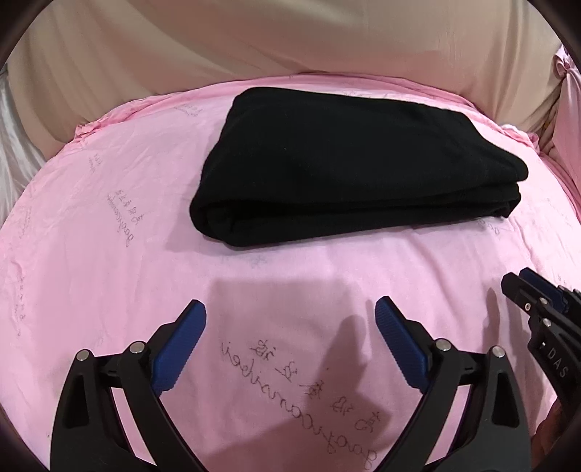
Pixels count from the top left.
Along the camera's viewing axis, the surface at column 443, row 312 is 11.3 cm out.
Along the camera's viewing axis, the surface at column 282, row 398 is 9.3 cm out.
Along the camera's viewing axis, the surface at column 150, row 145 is 25.6 cm out.
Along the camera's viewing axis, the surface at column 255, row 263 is 14.1 cm out.
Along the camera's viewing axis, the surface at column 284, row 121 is 15.2 cm out.
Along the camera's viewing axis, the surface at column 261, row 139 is 13.4 cm out.
